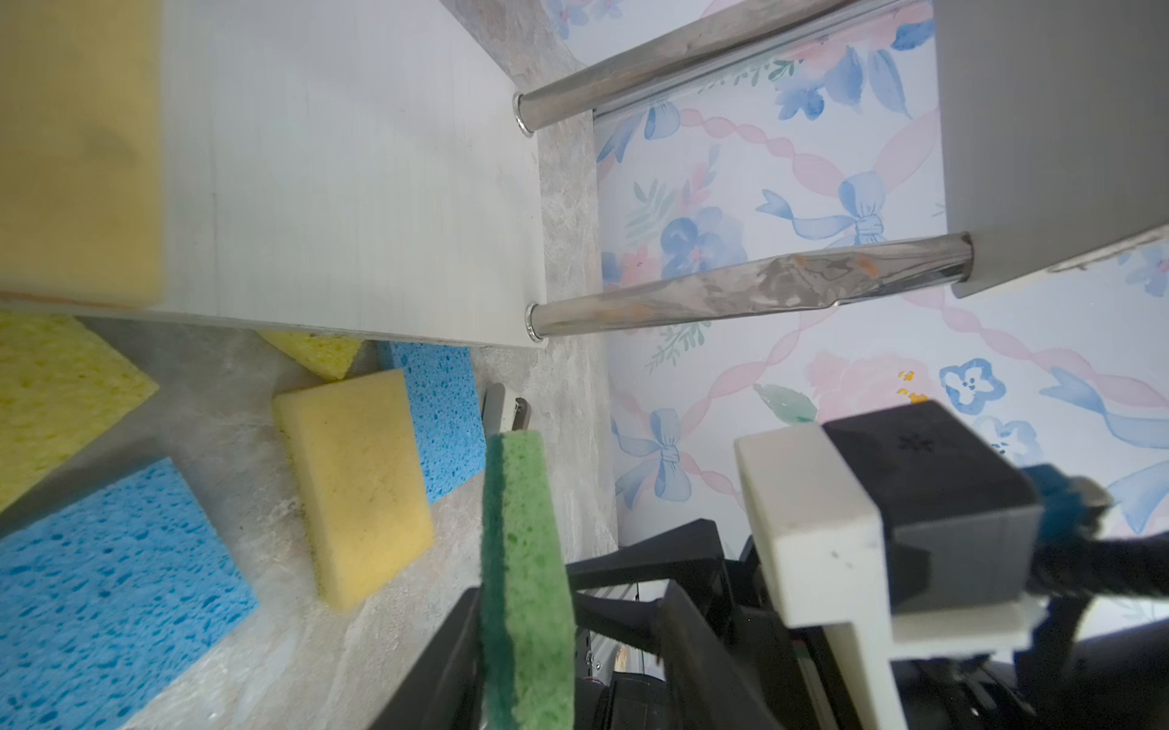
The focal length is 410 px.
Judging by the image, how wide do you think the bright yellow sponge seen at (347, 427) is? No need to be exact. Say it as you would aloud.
sixty-nine millimetres
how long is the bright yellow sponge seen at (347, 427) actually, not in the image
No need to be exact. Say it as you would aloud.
one hundred fifteen millimetres
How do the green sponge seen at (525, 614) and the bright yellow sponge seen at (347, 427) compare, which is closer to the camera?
the green sponge
